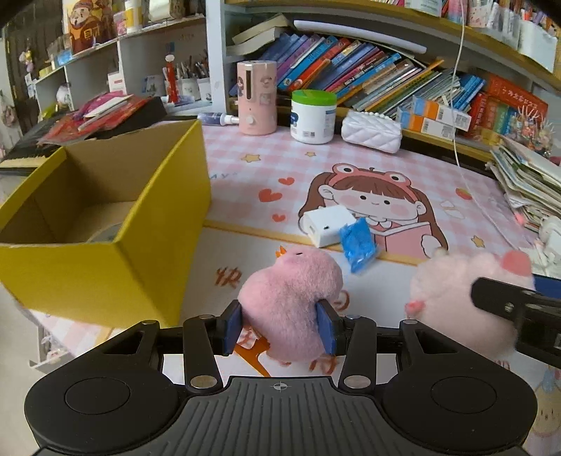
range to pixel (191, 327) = 94 millimetres
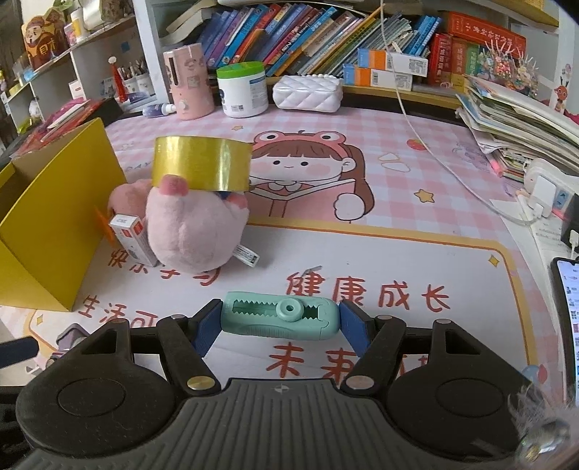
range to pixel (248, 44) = 498 millimetres
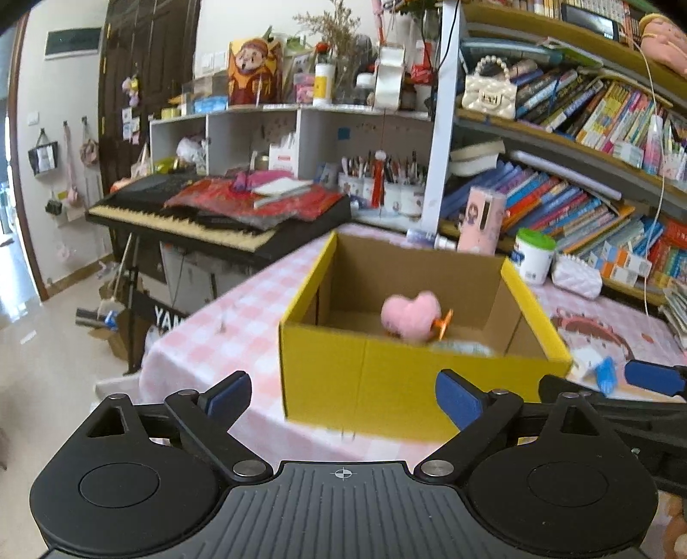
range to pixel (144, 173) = 1424 millimetres
